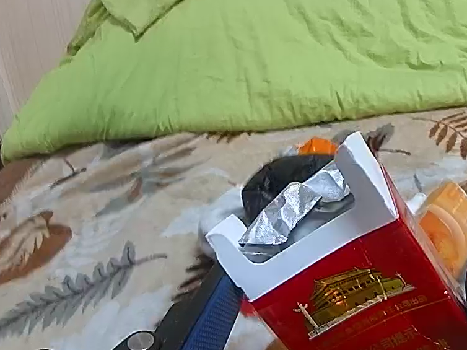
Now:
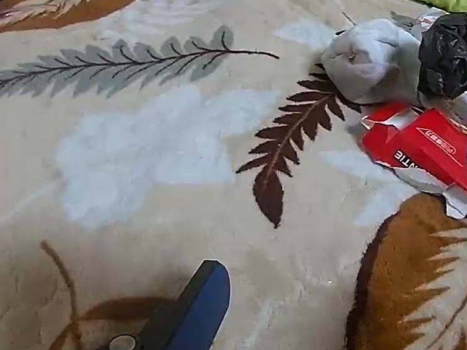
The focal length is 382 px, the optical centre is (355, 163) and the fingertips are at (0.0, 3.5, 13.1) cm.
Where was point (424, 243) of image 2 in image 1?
out of view
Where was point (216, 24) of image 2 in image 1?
[123, 242]
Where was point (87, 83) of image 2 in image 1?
[49, 318]
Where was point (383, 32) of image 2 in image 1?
[224, 206]
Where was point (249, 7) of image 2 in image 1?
[141, 219]
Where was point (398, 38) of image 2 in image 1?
[235, 206]
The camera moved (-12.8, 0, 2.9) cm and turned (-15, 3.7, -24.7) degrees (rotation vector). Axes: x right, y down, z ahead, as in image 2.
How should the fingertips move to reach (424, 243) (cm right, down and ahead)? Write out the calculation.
Match in image 1: out of view, so can't triangulate
Estimated depth ≈ 19.1 cm
Right of the camera = (x - centre x) * depth / focal length = (424 - 355) * 19.1 / 382 = 3.5 cm
Down from the camera = (y - centre y) * depth / focal length = (243 - 163) * 19.1 / 382 = 4.0 cm
From the fingertips = (right, down, depth) - fingertips = (3.5, 4.0, 19.1) - (0.0, 3.5, 13.1) = (3.5, 0.5, 6.0) cm
Would the fingertips close on that exact spot? no
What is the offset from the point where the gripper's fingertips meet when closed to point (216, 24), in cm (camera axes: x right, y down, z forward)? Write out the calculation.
Match in image 1: (123, 242)
Lens distortion: too large to triangulate
Estimated depth ≈ 26.0 cm
Right of the camera ≈ -10.5 cm
Down from the camera ≈ -10.5 cm
From the fingertips = (right, down, depth) - fingertips = (-10.5, -10.5, 26.0) - (0.0, 3.5, 13.1) = (-10.5, -14.0, 12.9) cm
Would the fingertips close on that exact spot? no
